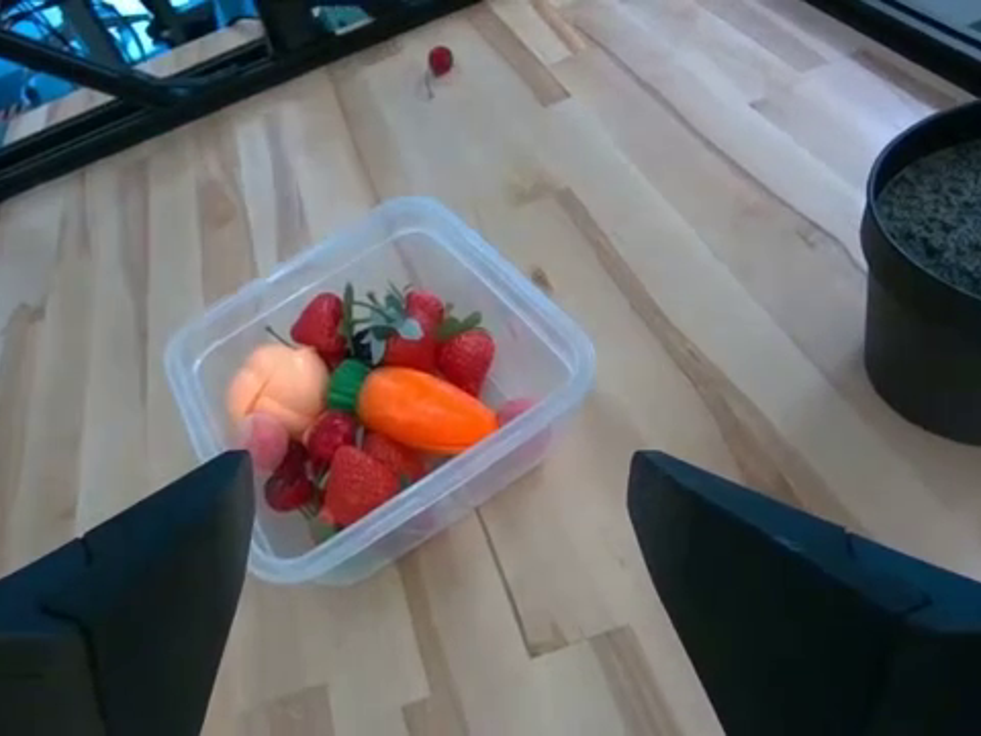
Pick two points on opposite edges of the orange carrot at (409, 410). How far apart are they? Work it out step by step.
Physical size ≈ 3.6 cm
Endpoints: (395, 440), (427, 374)
Size in pixels = √((427 − 395)² + (440 − 374)²) = 73 px
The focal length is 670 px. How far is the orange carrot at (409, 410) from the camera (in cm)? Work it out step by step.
Distance from the camera = focal length × physical size / size in pixels = 670 × 3.6 / 73 = 33.0 cm
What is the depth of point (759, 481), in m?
0.288
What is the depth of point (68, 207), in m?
0.611
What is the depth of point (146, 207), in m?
0.574
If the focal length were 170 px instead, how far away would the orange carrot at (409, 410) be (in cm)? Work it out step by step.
Distance from the camera = focal length × physical size / size in pixels = 170 × 3.6 / 73 = 8.4 cm
